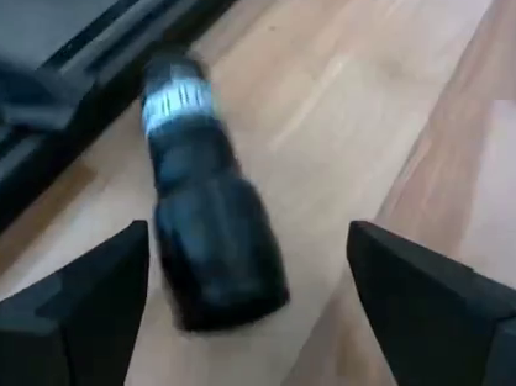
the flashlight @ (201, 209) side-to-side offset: 1.3 cm to the left
